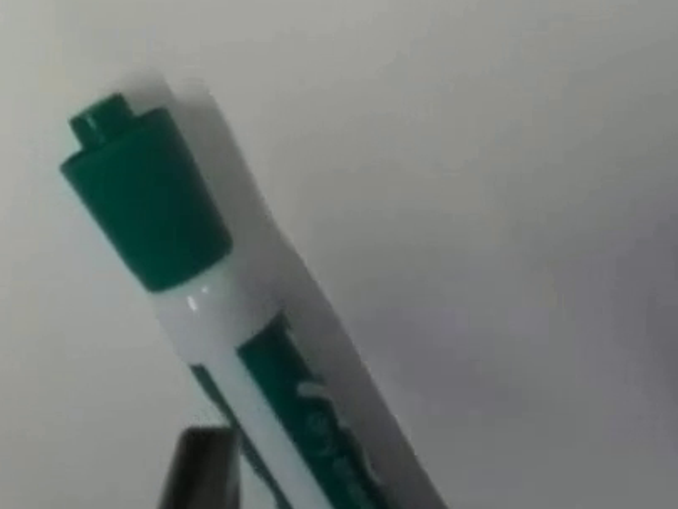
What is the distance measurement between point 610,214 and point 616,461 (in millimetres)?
44

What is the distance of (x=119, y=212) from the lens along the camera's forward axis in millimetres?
179

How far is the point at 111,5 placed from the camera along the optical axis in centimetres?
18.5

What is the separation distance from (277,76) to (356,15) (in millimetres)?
15

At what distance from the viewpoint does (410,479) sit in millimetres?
209

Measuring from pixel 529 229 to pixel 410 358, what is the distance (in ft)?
0.09

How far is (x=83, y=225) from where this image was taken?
0.638ft

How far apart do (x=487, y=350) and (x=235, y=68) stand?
0.06m

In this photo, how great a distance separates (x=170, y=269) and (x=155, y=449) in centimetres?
4.0

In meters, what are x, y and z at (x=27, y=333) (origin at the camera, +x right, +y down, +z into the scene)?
(-0.050, 0.013, 0.199)

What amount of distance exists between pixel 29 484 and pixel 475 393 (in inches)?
3.03

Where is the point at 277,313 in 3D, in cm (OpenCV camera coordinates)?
(-0.9, 0.9, 18.8)

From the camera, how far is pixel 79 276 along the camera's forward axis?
19.7 centimetres

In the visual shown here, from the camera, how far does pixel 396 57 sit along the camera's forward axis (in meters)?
0.19

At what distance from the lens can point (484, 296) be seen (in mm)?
200

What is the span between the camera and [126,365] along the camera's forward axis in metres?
0.20

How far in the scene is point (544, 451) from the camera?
0.21 metres

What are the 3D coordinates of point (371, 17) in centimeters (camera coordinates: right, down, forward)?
(0.5, -3.6, 18.7)
